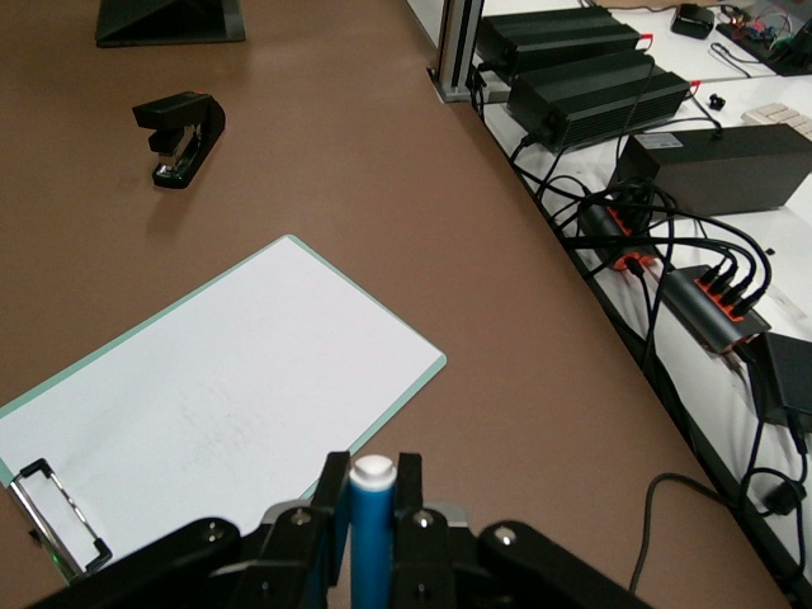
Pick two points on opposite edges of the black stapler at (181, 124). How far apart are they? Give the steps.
Actual size ≈ 8.4 cm
Edges: (173, 95), (196, 171)
Apparent size = sqrt((196 - 173)^2 + (171 - 95)^2) = 79 px
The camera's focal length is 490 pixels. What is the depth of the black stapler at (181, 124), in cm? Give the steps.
Distance from the camera = focal length * actual size / apparent size = 490 * 8.4 / 79 = 52.1 cm
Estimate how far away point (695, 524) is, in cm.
37.6
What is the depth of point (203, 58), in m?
0.735
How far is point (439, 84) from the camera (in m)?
0.738
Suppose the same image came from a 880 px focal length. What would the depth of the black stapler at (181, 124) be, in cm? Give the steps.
Distance from the camera = focal length * actual size / apparent size = 880 * 8.4 / 79 = 93.6 cm
